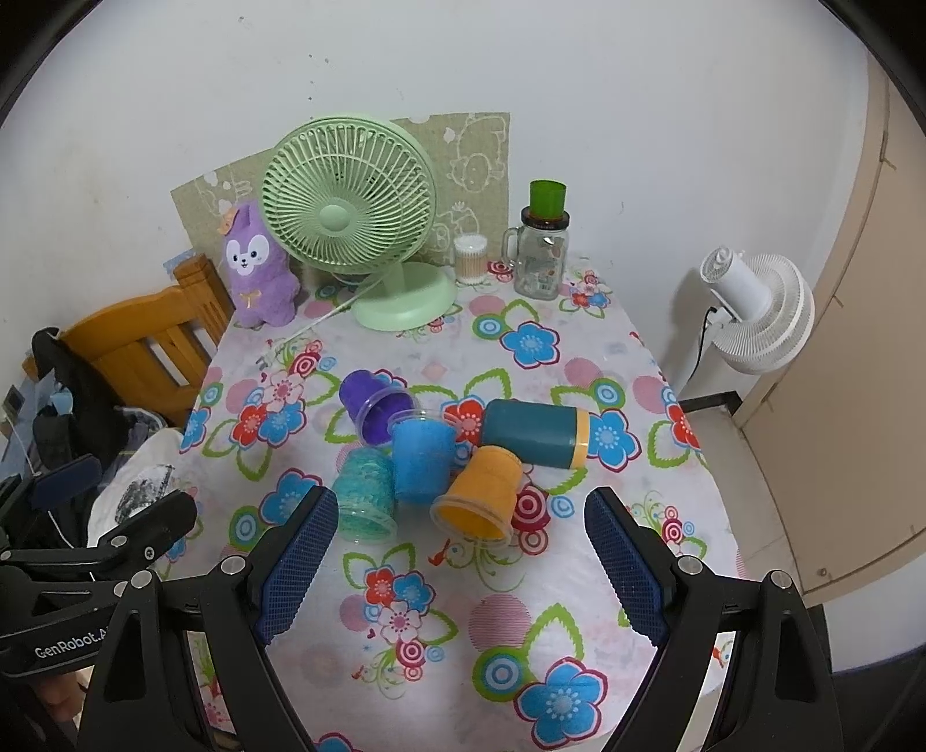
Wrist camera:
**When the turquoise cup at pixel 365,492 is moved to the white fan, does it go right or left in the photo?**
right

**Does the white fan have to move farther from or closer to the camera to get to the orange cup at pixel 481,492?**
closer

**is the blue cup at pixel 421,457 left or right of the white fan in this picture?**
left

**With respect to the purple cup at pixel 374,405, what is the relative position of the blue cup at pixel 421,457 along the camera's left/right, up/down and forward/back axes? Use cm.**
right by 5.3, down by 4.8, back by 3.3

**Is the 2.4 centimeters opening of the gripper wide enough for the orange cup at pixel 481,492? True or false?**
False.

**Compared to the white fan, is the orange cup at pixel 481,492 more to the left or to the right in this photo?**
left

**The turquoise cup at pixel 365,492 is fixed. To meet it, should the white fan go farther from the camera or closer to the camera? Reply with one of those two words.**
closer

